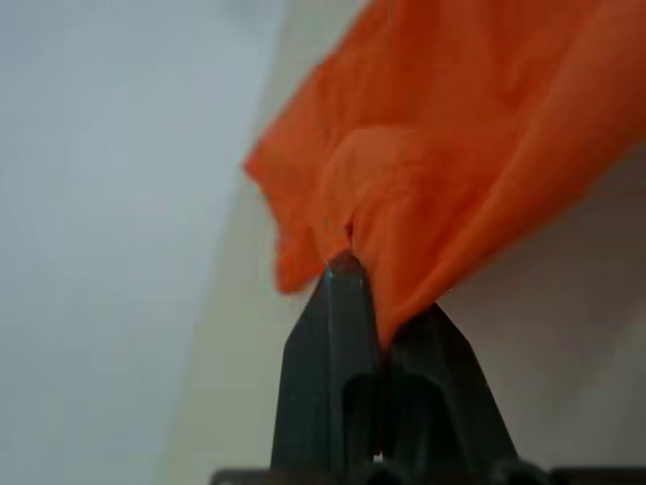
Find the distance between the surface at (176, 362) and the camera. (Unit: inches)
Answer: roughly 20.6 inches
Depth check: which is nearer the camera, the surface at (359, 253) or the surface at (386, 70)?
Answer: the surface at (359, 253)
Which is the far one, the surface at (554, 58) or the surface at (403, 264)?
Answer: the surface at (554, 58)
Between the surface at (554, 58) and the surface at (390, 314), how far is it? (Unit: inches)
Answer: roughly 6.4 inches
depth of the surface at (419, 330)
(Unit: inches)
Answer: roughly 2.6 inches
